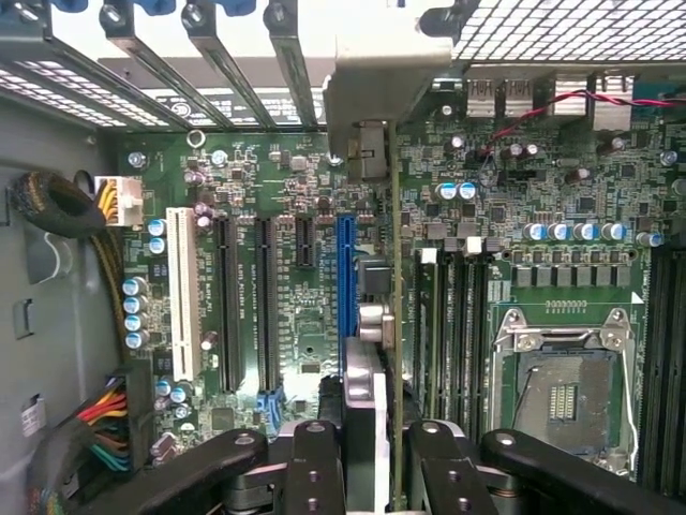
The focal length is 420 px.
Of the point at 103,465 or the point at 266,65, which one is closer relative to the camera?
the point at 266,65

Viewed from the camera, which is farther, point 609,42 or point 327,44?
point 609,42

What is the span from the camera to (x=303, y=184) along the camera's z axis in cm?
21.2

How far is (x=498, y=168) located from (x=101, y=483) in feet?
0.795

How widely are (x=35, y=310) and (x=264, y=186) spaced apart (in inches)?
4.36

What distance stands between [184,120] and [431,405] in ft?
0.606

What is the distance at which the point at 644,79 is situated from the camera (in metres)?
0.191

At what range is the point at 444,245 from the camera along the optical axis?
0.198 metres

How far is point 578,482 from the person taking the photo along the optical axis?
83 millimetres

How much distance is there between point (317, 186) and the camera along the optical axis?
0.699 ft

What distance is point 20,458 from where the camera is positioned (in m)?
0.156

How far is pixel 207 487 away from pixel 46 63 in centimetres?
12.2

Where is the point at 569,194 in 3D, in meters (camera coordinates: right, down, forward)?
(0.116, -0.035, 0.214)

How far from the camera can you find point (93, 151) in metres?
0.203

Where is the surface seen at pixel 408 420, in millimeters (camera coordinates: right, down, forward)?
(18, 43, 116)

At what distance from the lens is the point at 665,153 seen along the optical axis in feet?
0.693

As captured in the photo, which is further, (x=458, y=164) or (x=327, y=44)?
(x=458, y=164)

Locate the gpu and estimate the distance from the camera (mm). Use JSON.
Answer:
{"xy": [391, 322], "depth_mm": 130}
